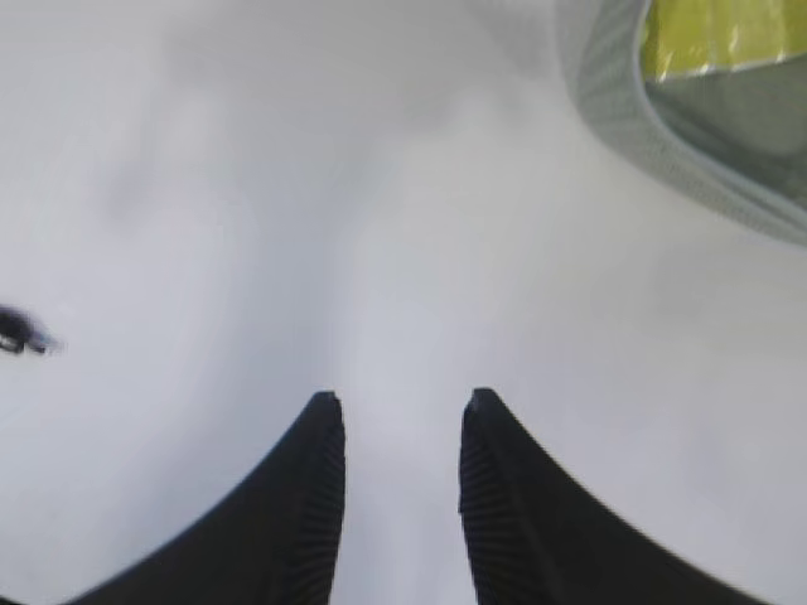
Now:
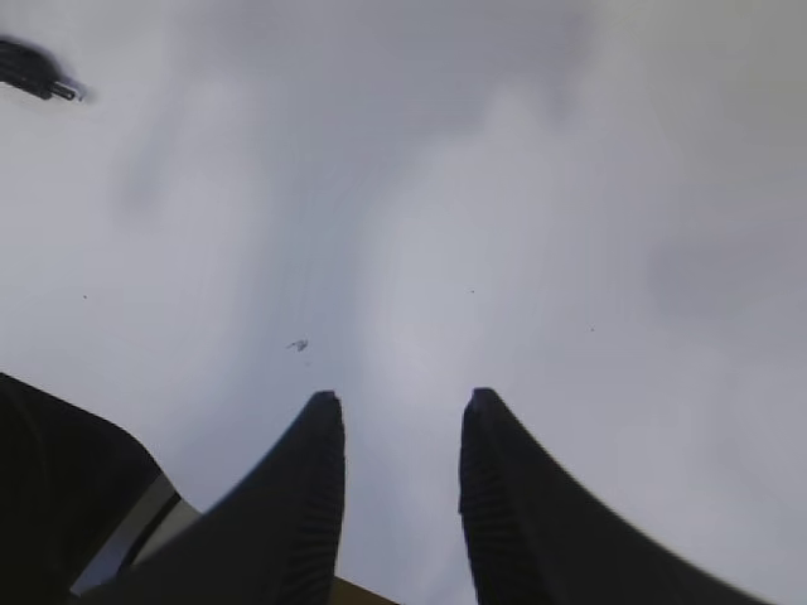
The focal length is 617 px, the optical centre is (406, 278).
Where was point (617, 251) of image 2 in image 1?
hidden
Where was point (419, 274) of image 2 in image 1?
[356, 510]
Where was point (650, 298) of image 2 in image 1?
hidden
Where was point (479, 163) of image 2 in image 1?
[405, 412]
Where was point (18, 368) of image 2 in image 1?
out of view
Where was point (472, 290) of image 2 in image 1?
[405, 522]
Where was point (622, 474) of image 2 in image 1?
out of view
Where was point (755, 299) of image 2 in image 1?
[656, 515]
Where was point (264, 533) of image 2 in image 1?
on the gripper
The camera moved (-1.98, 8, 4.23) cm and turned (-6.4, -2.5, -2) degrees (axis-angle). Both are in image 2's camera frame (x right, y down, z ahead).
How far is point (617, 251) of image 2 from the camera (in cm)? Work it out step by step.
Same point in image 1: hidden, so can't triangulate
Depth ≈ 27.3 cm
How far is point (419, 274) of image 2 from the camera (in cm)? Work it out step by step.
Same point in image 1: (356, 510)
Lens distortion: small
Without the rotation = (356, 510) rotated by (6.4, 2.5, 2) degrees = (378, 432)
Parallax in y = 432 - 274 = 158 px
Pixels from centre = 432 - 278 = 154 px
Depth = (focal length × move down - pixels from centre × move ahead) / parallax = (617 × 8 - 154 × 4.23) / 158 = (4936 - 651.42) / 158 = 4284.58 / 158 = 27.1 cm
